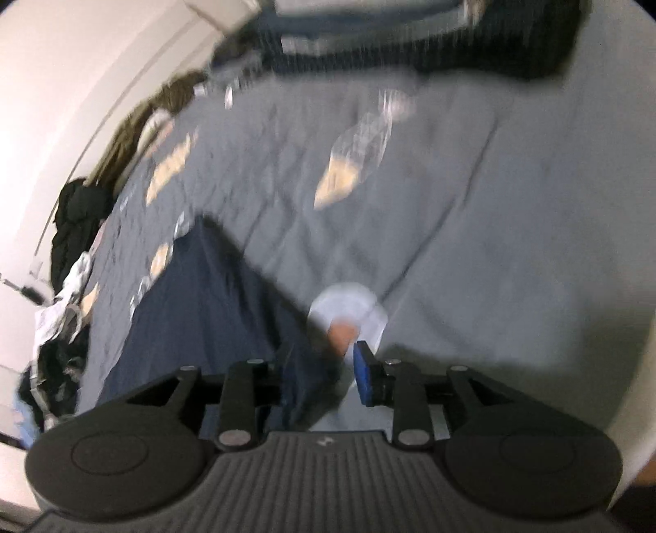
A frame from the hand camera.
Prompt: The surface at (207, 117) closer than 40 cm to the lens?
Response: No

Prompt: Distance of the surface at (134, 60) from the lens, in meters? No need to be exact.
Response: 1.09 m

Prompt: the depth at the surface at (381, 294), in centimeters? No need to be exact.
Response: 19 cm

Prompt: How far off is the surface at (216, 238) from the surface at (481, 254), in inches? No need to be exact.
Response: 11 in

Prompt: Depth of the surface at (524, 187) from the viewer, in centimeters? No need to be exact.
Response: 15 cm

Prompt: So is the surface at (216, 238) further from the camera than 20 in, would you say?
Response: No

